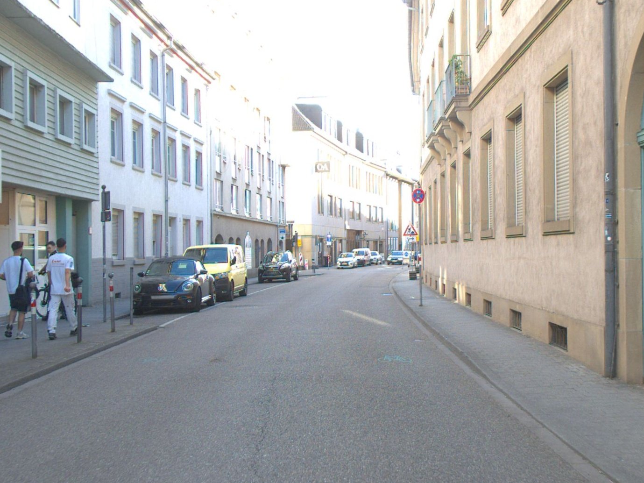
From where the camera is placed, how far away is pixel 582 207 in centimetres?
1017

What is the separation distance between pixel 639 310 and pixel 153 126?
2316 centimetres

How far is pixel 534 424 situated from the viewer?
685cm

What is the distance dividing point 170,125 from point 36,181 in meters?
13.7

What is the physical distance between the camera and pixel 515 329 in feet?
45.4

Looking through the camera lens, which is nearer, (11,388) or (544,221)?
(11,388)

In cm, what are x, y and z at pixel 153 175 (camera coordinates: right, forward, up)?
(-638, 2878, 239)

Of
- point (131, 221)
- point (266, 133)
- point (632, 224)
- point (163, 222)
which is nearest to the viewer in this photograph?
point (632, 224)

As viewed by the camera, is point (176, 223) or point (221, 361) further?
point (176, 223)

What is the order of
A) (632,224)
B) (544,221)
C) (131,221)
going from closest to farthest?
1. (632,224)
2. (544,221)
3. (131,221)

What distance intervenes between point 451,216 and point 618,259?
14203mm

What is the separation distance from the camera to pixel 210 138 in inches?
1492

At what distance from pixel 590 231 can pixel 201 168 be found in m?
28.3

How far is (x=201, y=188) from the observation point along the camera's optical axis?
35819 mm

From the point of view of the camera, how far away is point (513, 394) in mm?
8360

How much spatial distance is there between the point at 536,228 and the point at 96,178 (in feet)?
46.4

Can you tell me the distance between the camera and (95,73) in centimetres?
2140

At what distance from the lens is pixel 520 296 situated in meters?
13.8

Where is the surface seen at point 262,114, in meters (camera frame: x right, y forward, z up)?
(-4.02, 50.86, 8.14)

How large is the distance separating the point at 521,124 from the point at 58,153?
37.8 ft

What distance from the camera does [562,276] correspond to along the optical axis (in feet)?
36.4

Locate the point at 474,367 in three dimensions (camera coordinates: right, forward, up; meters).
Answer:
(2.09, 10.31, -1.66)
